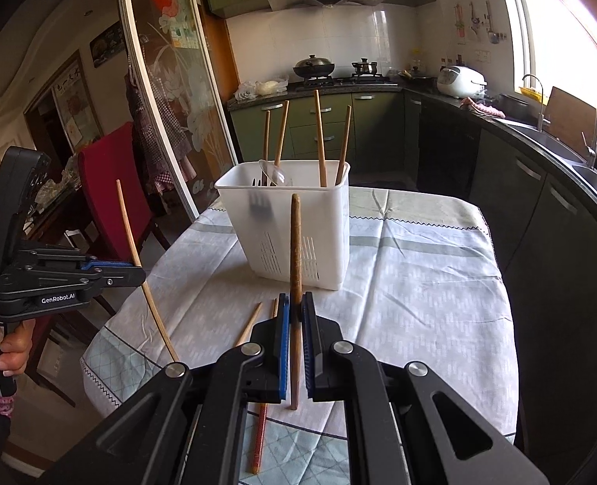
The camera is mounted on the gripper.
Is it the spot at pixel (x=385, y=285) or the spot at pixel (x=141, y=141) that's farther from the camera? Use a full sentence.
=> Of the spot at pixel (x=385, y=285) and the spot at pixel (x=141, y=141), the one farther from the camera is the spot at pixel (x=141, y=141).
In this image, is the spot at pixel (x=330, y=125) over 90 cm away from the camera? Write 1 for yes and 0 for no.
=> 1
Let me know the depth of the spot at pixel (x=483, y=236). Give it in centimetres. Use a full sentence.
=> The distance between the lens and the spot at pixel (x=483, y=236) is 33.5 cm.
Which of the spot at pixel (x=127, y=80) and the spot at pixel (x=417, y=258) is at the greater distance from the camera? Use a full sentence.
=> Of the two, the spot at pixel (x=127, y=80) and the spot at pixel (x=417, y=258), the farther is the spot at pixel (x=127, y=80).
